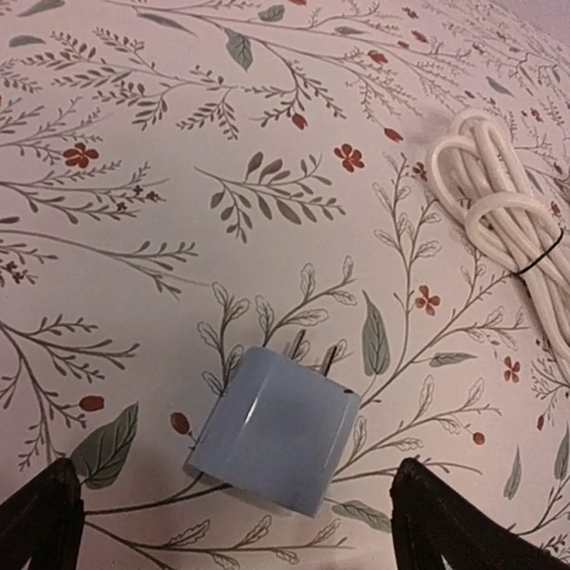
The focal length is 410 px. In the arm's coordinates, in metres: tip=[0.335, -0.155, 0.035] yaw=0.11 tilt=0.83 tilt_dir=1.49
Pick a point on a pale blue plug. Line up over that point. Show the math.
Pale blue plug: pixel (274, 434)
Going straight down, the gripper lands at: (227, 482)
Error right in the image: about 0.014 m
Error up in the image: about 0.014 m
Image right, in the arm's axes = (cos(yaw), sin(yaw)) = (cos(0.11), sin(0.11)) = (0.994, 0.110)
Image up, in the arm's axes = (-sin(yaw), cos(yaw)) = (-0.110, 0.994)
Move = error right * image right + error up * image up = 0.014 * (0.994, 0.110) + 0.014 * (-0.110, 0.994) = (0.012, 0.015) m
Target = tip + move = (0.335, -0.155) + (0.012, 0.015) = (0.347, -0.140) m
Distance to move = sqrt(0.012^2 + 0.015^2) = 0.019 m
Lined up before moving (within 0.02 m)? 0.019 < 0.02, so yes
